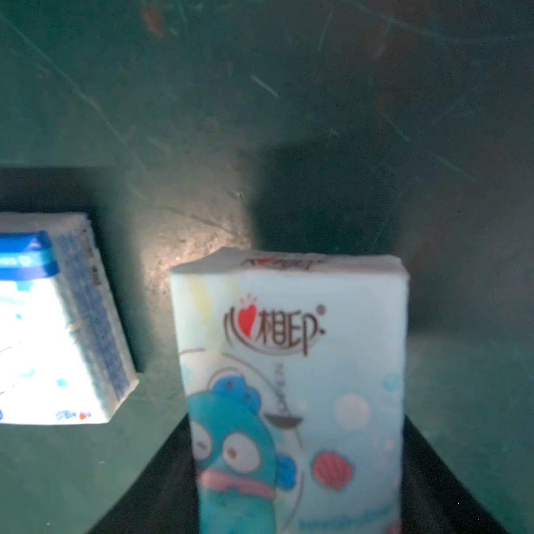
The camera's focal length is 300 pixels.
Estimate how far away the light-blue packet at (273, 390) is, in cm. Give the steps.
True size: about 4.8 cm
Edge pixels: (184, 390), (404, 390)
Size in the image = 404 - 184 = 220 px
Depth = focal length * true size / size in the image = 300 * 4.8 / 220 = 6.5 cm
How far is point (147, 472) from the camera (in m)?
0.064
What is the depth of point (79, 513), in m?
0.185
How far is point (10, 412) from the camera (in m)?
0.112
